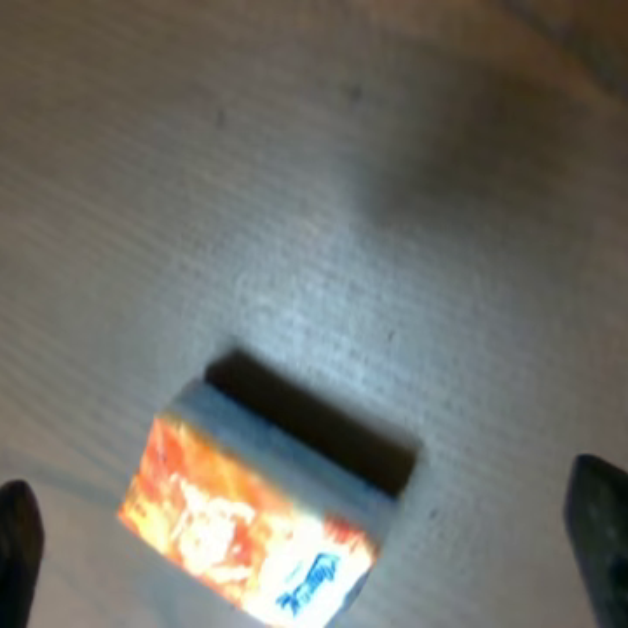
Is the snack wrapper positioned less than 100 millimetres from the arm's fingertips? yes
